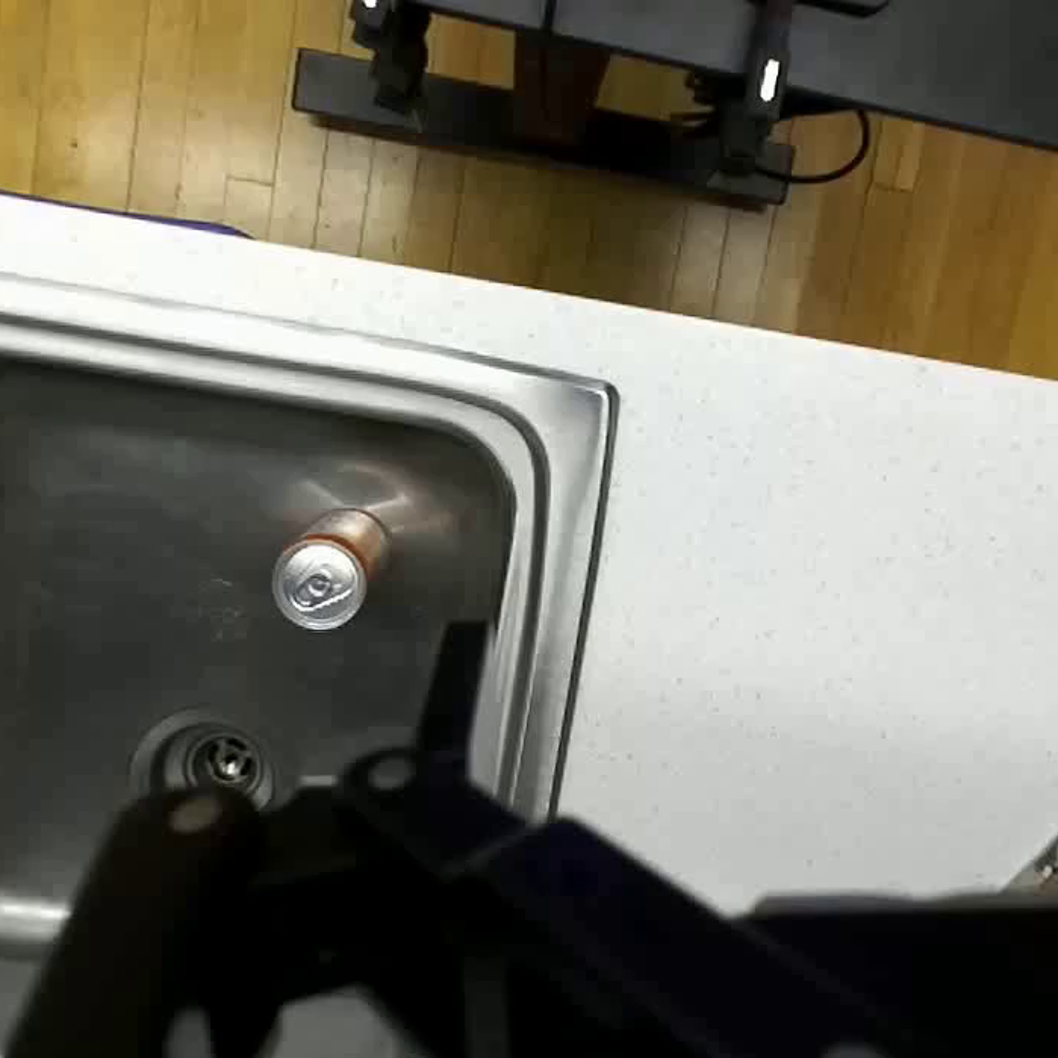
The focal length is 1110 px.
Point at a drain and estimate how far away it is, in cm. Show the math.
Location: (200, 751)
Endpoints: (138, 746), (280, 764)
Size in the image = √((280 - 138)² + (764 - 746)²) = 143 px
Actual size ≈ 9.4 cm
Distance = focal length · actual size / size in the image = 1110 · 9.4 / 143 = 73.0 cm
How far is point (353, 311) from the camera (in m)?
0.610
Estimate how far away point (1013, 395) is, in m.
0.648
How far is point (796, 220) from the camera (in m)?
1.497
